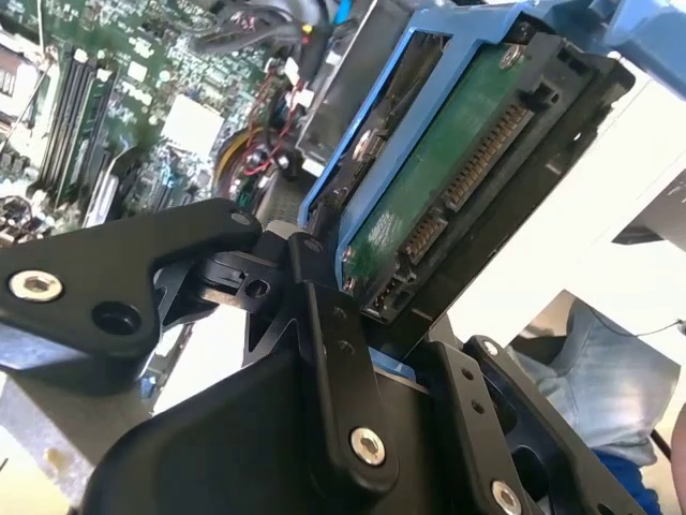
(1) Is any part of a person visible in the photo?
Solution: Yes, at the right side.
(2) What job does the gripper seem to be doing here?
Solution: It seems to be handling a drive in a blue holder, probably to remove it from or fit it into an open computer.
(3) What's the distance to the spot seen at [450, 193] from the camera position in centimetres?
Solution: 9.5
(4) Tell me the distance from the viewpoint to point [542, 63]. In centimetres, please.
Solution: 8.0
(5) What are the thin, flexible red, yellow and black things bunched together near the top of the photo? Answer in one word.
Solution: Wires
